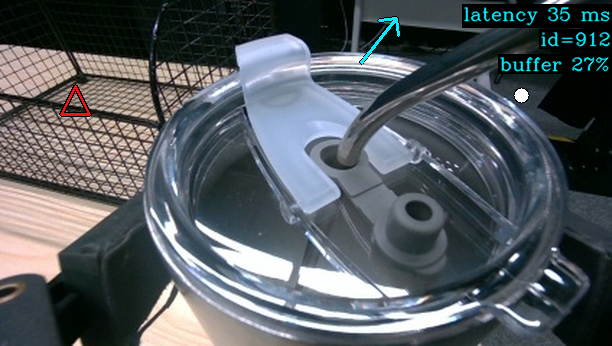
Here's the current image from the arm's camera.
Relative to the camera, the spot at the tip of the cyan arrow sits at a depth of 1.7 metres.
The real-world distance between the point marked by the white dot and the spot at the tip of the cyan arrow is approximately 0.8 metres.
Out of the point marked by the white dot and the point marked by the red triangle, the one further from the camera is the point marked by the white dot.
